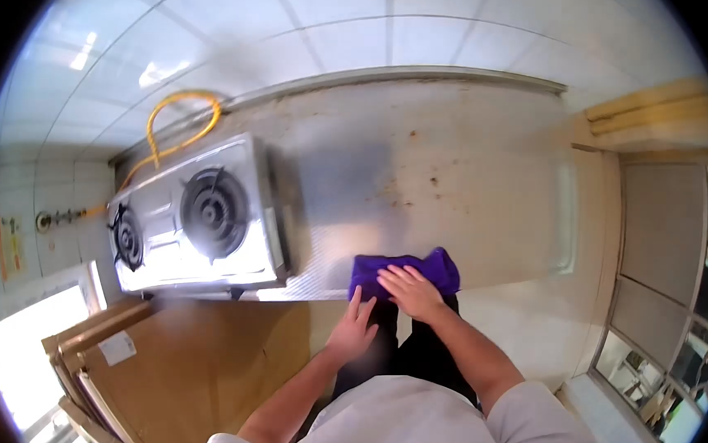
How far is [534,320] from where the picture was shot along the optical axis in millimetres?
1933

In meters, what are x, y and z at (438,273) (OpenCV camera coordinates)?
(0.207, 0.125, 0.584)

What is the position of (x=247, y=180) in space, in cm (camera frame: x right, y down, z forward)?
(-23.7, -9.4, 52.4)

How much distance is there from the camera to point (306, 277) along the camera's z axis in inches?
46.84

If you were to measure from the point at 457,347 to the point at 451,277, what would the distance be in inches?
7.97

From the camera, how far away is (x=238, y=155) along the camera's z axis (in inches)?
20.40

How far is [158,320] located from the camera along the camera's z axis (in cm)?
58.4

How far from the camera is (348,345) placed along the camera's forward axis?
480 millimetres

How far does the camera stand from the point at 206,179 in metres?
0.533

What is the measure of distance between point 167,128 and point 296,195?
52.9 centimetres

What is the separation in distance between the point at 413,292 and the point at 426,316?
0.207 ft

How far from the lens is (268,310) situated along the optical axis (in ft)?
3.249

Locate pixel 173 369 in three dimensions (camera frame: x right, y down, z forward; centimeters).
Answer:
(-60.4, 47.0, 56.8)

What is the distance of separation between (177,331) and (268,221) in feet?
1.620

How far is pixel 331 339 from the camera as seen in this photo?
496mm

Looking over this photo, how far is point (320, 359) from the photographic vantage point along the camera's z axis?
0.461 meters
